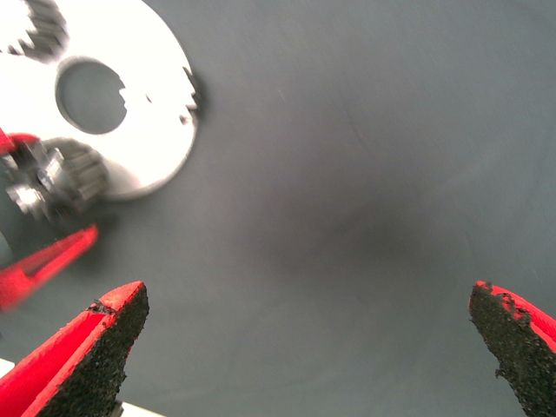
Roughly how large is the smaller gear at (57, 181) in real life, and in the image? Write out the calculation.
Physical size ≈ 4.9 cm
Edges: (50, 140), (63, 217)
Size in pixels = sqrt((63 - 50)^2 + (217 - 140)^2) = 78 px
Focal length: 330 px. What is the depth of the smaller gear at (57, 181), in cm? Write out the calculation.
Depth = focal length * physical size / size in pixels = 330 * 4.9 / 78 = 20.7 cm
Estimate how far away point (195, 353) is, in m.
0.306
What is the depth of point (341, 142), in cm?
23.9
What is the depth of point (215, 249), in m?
0.268
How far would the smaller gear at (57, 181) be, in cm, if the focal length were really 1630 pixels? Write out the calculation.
Depth = focal length * physical size / size in pixels = 1630 * 4.9 / 78 = 102.4 cm
